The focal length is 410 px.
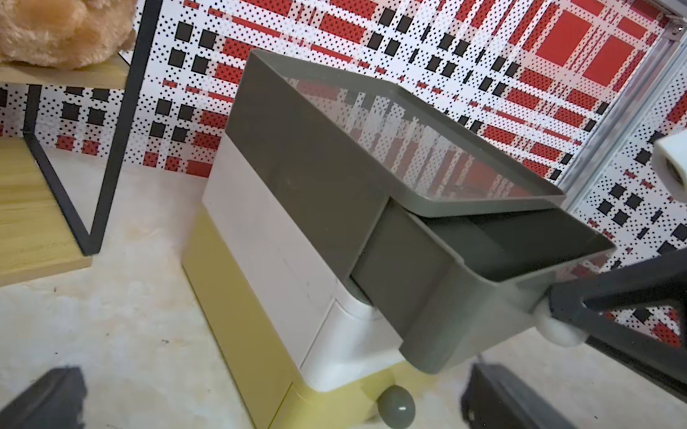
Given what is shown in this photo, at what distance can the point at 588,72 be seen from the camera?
0.766 metres

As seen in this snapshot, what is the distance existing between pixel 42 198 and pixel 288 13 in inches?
13.88

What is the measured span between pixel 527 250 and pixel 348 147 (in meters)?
0.208

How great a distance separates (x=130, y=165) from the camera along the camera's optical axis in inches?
19.45

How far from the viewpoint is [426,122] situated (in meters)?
0.429

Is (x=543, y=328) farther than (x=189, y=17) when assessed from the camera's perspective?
No

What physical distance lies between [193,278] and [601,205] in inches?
30.73

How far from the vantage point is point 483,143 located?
400mm

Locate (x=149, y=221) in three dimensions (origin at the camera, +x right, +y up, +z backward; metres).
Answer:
(-0.215, -0.007, -0.435)

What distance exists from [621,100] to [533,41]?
0.251m

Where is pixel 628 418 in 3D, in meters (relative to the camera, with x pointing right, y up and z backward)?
(0.321, -0.214, -0.583)

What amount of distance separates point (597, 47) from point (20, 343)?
870mm

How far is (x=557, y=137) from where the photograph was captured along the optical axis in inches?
32.91

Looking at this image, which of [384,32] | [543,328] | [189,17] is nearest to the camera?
[543,328]

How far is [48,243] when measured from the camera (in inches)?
13.15

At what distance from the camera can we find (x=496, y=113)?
2.469ft

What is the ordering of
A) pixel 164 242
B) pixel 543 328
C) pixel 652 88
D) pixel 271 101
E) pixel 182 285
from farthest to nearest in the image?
pixel 652 88 → pixel 164 242 → pixel 182 285 → pixel 271 101 → pixel 543 328

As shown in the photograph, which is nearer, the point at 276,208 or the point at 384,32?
the point at 276,208

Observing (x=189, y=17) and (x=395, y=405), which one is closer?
(x=395, y=405)

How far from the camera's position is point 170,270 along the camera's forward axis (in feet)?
1.305

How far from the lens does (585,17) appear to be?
0.693 m

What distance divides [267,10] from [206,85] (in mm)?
123

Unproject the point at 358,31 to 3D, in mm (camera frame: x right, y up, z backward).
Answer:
(20, 240, -565)
